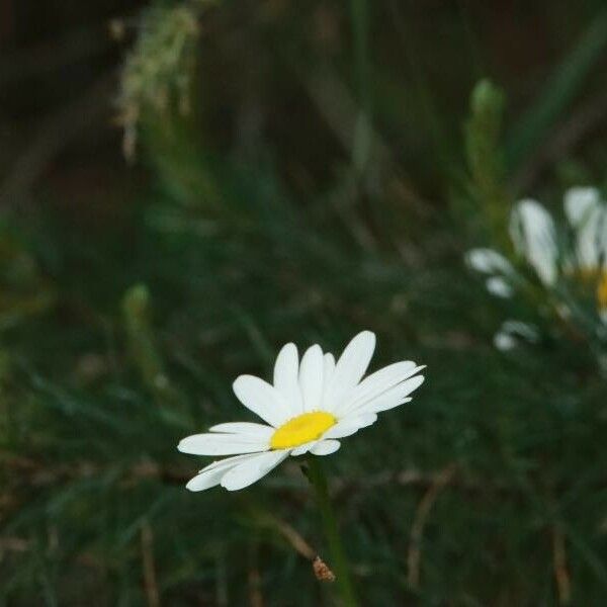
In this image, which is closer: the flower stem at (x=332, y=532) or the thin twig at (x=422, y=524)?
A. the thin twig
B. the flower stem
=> B
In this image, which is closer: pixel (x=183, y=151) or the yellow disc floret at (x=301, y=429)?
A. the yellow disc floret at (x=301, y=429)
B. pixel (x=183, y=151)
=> A
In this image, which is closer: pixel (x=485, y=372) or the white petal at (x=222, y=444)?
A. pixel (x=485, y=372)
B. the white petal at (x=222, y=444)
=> B
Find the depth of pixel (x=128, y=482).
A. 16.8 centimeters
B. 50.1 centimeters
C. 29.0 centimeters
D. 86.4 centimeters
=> B
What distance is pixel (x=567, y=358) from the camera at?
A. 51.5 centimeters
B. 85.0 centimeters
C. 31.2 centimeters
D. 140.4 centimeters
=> A
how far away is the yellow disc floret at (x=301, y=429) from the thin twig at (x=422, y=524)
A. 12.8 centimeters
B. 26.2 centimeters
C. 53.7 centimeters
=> A
